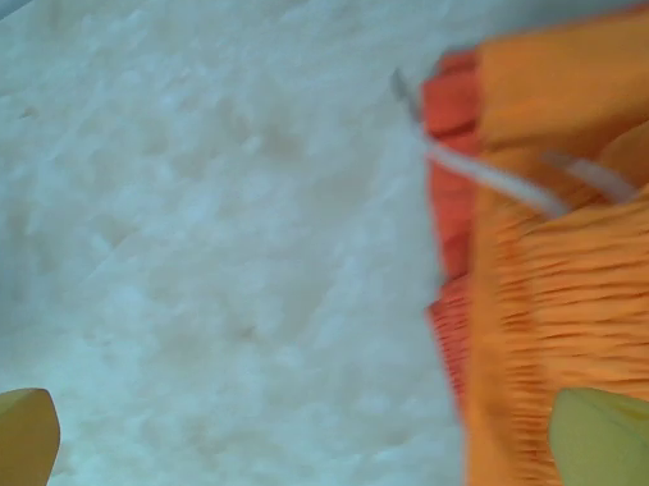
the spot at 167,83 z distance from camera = 15.2 in
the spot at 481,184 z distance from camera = 9.4 in
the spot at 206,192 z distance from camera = 14.3 in
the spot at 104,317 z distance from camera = 15.7 in
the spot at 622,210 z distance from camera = 6.9 in
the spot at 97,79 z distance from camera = 16.5 in
